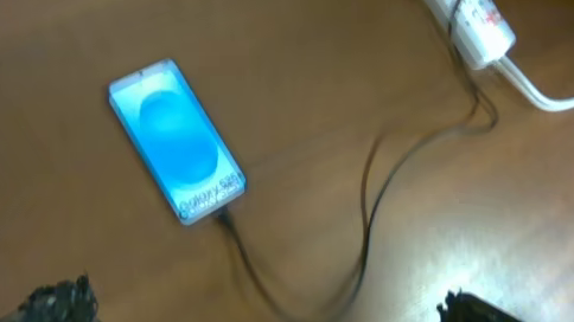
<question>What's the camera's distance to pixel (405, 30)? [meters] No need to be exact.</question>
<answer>0.52</answer>
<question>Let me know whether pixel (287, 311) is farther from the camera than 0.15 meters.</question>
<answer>Yes.</answer>
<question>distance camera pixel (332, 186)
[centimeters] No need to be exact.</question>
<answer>42</answer>
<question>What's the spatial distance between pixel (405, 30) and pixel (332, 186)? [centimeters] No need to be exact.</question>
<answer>25</answer>
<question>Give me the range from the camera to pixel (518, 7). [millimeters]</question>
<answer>593</answer>
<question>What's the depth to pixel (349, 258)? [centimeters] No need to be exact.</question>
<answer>40</answer>
